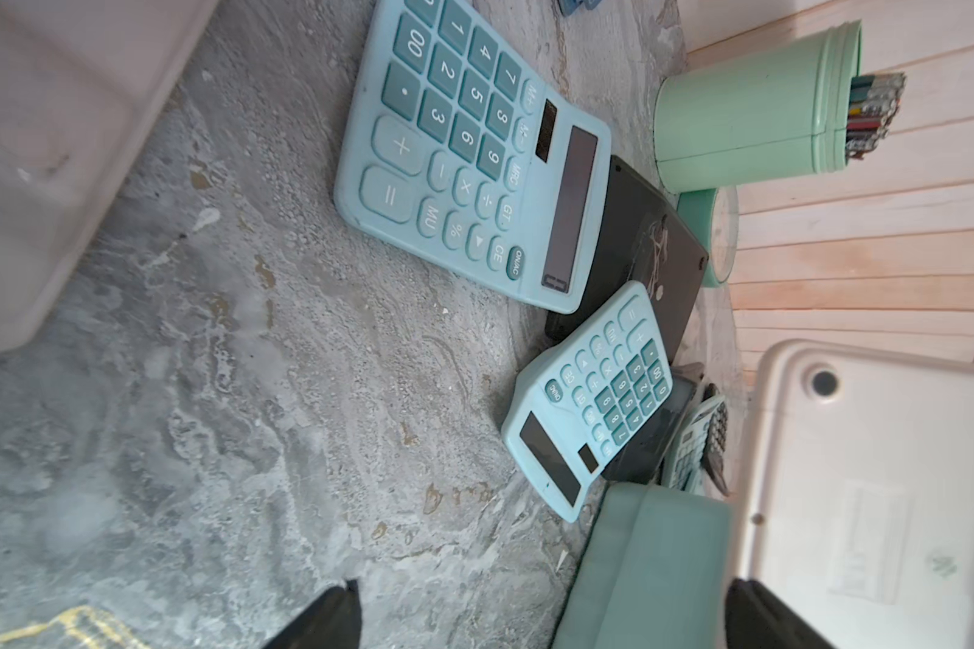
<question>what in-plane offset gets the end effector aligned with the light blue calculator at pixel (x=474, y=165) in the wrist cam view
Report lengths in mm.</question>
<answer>34 mm left and 79 mm up.</answer>
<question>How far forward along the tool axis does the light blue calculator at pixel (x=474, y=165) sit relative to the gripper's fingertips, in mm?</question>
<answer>165 mm more.</answer>
